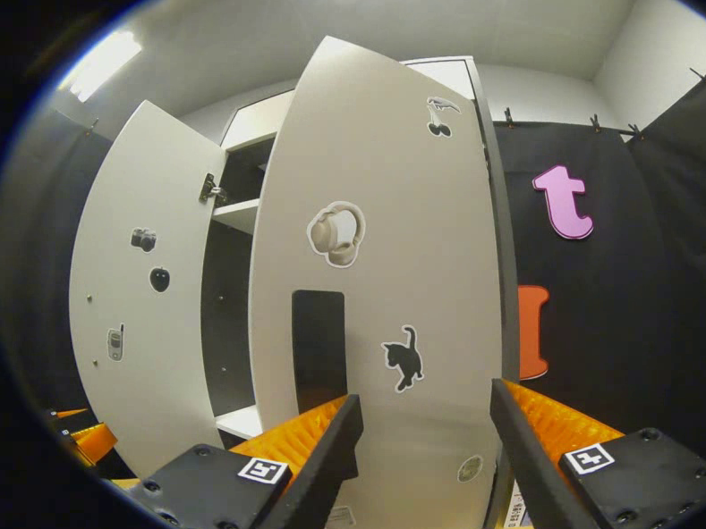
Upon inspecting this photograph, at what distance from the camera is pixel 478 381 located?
0.816 ft

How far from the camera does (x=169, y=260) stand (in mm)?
409

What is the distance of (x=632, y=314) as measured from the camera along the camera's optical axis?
0.49 meters

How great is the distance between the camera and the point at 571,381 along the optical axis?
544mm

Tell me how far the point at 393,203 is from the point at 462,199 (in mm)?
93

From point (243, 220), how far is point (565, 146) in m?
0.98

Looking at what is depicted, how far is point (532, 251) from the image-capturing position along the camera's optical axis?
0.66m

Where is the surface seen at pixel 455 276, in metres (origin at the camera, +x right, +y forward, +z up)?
(0.097, 0.257, -0.013)

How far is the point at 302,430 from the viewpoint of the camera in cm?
10.6

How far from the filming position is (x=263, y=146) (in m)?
0.52

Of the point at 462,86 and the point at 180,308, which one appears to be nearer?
the point at 462,86

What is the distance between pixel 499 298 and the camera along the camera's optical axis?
0.28 meters

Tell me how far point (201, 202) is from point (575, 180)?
3.223ft

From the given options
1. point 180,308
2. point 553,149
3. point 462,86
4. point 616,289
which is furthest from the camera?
point 553,149

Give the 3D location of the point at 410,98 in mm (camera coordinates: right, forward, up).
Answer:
(54, 270, 215)

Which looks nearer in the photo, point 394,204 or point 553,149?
point 394,204

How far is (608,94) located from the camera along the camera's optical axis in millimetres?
928

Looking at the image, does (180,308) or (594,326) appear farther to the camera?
(594,326)

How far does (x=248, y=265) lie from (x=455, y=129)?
1.687ft

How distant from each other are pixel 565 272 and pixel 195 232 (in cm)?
87.5

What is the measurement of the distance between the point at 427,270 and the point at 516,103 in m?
1.63

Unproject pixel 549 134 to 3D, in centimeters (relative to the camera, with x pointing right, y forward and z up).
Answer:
(63.8, 70.5, 52.2)

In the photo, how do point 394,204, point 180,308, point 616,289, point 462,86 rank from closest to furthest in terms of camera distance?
1. point 394,204
2. point 462,86
3. point 180,308
4. point 616,289
